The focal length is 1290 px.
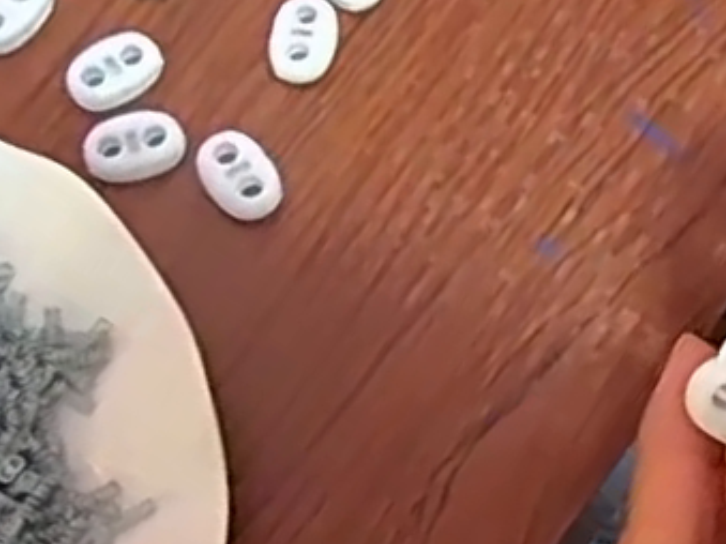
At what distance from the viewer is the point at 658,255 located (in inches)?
11.49

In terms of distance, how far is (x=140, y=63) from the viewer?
309mm

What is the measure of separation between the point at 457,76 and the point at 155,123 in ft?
0.237

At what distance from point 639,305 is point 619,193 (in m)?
0.027

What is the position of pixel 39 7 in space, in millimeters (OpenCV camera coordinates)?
(-78, -64, 318)

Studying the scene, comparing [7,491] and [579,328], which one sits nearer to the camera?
[7,491]

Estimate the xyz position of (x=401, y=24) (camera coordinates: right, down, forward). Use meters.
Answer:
(0.010, -0.060, 0.315)

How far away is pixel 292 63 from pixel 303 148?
0.021 m

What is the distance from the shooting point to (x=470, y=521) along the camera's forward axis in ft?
0.884

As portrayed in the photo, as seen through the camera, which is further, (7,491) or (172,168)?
(172,168)

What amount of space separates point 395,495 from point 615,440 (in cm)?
4.9

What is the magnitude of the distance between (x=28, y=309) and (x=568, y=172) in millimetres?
124

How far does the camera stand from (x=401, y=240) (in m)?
0.295

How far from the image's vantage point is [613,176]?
29.7 centimetres

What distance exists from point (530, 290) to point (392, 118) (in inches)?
2.11

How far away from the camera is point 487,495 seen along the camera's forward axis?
0.272 metres

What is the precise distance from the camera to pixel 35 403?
0.869 ft

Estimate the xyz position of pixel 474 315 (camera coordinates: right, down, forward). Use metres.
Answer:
(0.025, 0.010, 0.288)

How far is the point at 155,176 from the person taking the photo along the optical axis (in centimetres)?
29.9

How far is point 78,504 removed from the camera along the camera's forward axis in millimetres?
259
